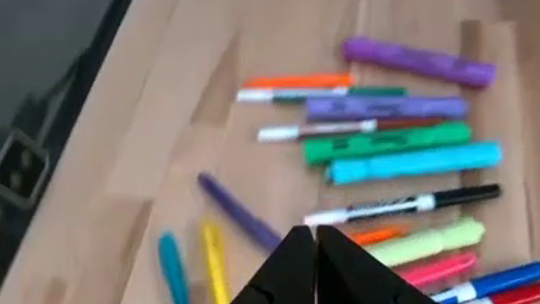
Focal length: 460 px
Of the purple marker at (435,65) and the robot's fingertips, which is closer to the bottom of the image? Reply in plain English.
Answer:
The robot's fingertips are closer to the bottom edge than the purple marker at (435,65).
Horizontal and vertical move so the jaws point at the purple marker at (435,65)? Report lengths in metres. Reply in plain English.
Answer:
Move 0.121 m right and 0.003 m up.
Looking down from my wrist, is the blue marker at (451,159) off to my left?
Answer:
no
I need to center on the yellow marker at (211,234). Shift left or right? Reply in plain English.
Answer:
Looks like left.
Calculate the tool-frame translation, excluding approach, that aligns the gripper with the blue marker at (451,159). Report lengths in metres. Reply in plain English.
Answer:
The alignment correction needed for the blue marker at (451,159) in gripper coordinates is 0.116 m right and 0.053 m down.
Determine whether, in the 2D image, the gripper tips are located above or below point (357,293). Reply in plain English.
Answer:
In the 2D image, the gripper tips are above point (357,293).
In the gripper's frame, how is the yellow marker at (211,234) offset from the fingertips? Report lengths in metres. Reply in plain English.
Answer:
Move the gripper 0.054 m left, 0.105 m down and 0.193 m forward.
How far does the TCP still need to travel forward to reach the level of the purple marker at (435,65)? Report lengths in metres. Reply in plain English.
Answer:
That'd be 0.274 m.
